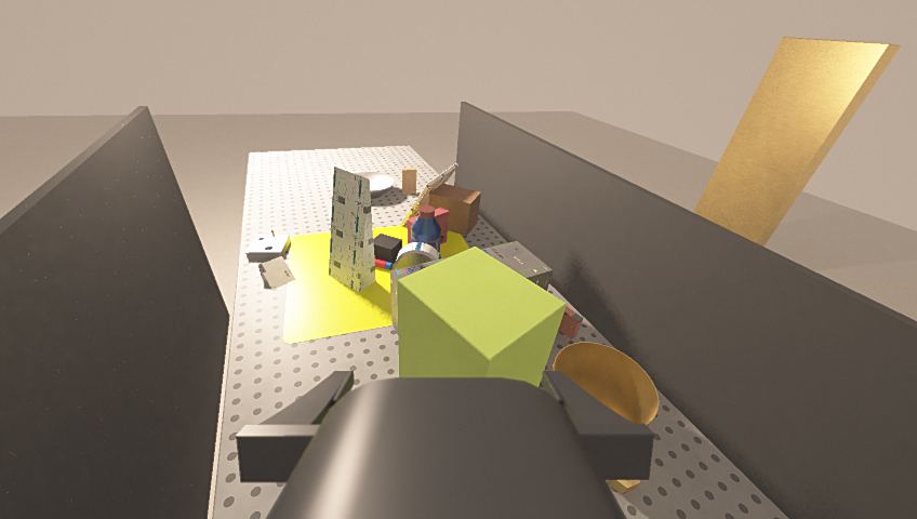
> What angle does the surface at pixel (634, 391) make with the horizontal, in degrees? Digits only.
87
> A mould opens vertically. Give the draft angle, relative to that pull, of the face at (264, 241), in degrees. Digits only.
90
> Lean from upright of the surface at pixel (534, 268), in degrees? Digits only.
89
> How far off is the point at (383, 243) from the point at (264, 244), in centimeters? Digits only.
24.6
